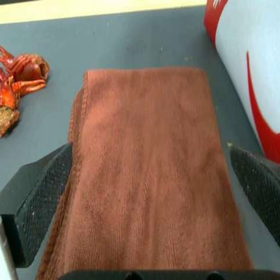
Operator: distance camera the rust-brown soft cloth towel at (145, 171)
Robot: approximately 5.6 inches
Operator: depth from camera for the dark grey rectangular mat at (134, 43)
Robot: approximately 11.3 inches
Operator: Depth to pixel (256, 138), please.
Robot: approximately 6.7 inches
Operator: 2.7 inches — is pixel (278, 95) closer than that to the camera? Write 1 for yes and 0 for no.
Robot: 0
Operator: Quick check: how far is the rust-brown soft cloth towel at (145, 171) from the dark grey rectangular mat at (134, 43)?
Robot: approximately 7.6 inches
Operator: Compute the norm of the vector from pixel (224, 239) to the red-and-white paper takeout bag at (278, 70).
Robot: approximately 3.5 inches
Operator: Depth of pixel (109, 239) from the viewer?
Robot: approximately 4.7 inches
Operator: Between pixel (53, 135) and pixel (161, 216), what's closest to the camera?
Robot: pixel (161, 216)
